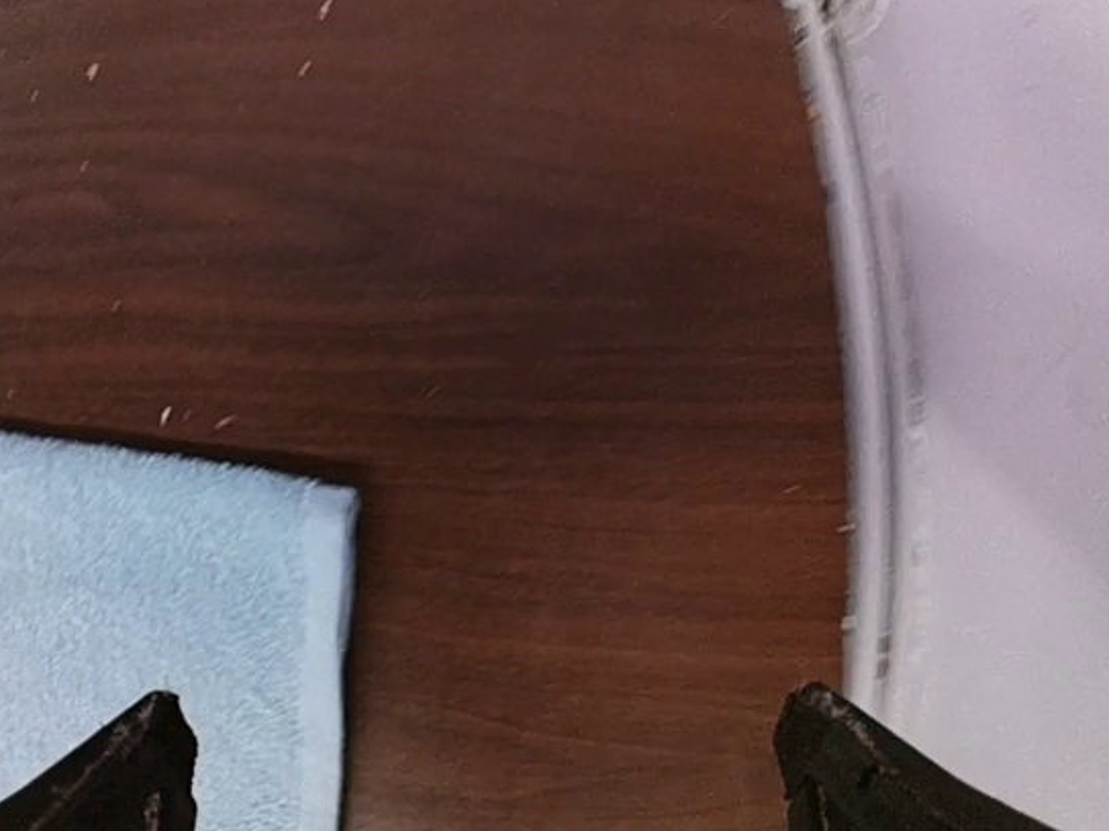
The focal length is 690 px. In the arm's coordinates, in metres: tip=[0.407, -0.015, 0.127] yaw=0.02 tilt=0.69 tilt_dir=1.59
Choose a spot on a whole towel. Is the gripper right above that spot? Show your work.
Whole towel: pixel (11, 587)
Spot straight below the gripper: (487, 642)
Gap right in the picture ~ -0.174 m
Gap up in the picture ~ 0.008 m
Picture right, in the arm's axes = (cos(yaw), sin(yaw)) = (cos(0.02), sin(0.02)) = (1.000, 0.020)
Picture up, in the arm's axes = (-sin(yaw), cos(yaw)) = (-0.020, 1.000)
Move = gap right * picture right + gap up * picture up = -0.174 * (1.000, 0.020) + 0.008 * (-0.020, 1.000) = (-0.174, 0.005) m
Target = tip + move = (0.407, -0.015) + (-0.174, 0.005) = (0.233, -0.010) m
Distance to move = sqrt((-0.174)**2 + 0.005**2) = 0.174 m
Lined up (within 0.02 m)? 0.174 >= 0.02, so no
